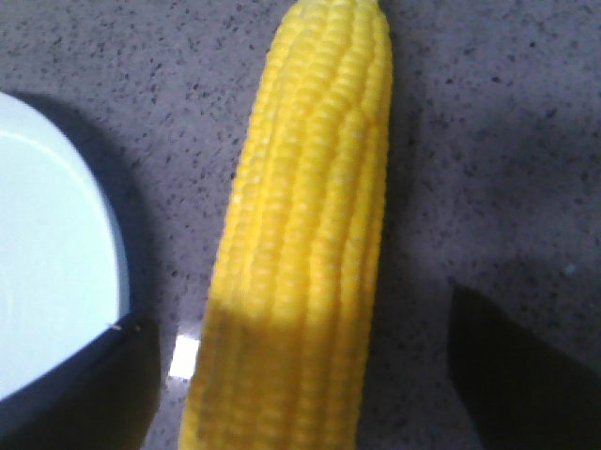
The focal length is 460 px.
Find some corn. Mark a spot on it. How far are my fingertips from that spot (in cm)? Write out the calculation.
Where the fingertips would meet: pixel (309, 340), depth ~ 11.7 cm
Corn: pixel (278, 379), depth ~ 12.0 cm
Ahead = object depth - fingertip depth = 12.0 - 11.7 = 0.3 cm
Right of the fingertips ~ -0.8 cm
Down from the fingertips ~ 1.1 cm
Straight-line distance = sqrt(ahead**2 + right**2 + down**2) = sqrt(0.3**2 + (-0.8)**2 + 1.1**2) = 1.4 cm
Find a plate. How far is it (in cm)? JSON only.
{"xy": [63, 267], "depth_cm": 18.6}
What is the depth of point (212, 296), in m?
0.135
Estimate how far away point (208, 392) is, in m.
0.125
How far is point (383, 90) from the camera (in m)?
0.142
